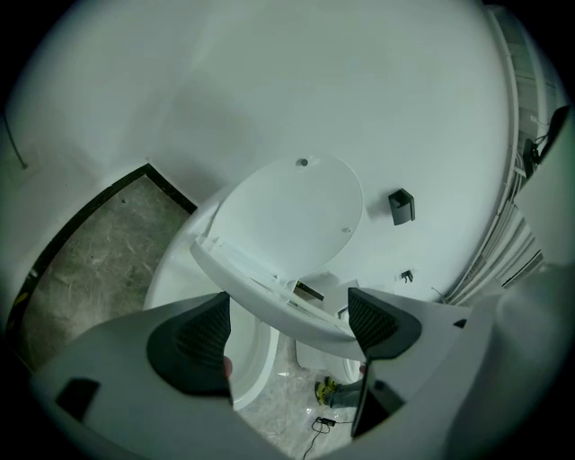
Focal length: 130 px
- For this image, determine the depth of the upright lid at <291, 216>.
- ~352 millimetres.
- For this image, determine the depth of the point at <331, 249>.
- ~426 millimetres.
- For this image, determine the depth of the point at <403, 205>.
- ~558 millimetres.
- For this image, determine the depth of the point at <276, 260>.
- ~424 millimetres.
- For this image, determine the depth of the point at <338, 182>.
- ~315 millimetres.
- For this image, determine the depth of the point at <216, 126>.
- ~448 millimetres.
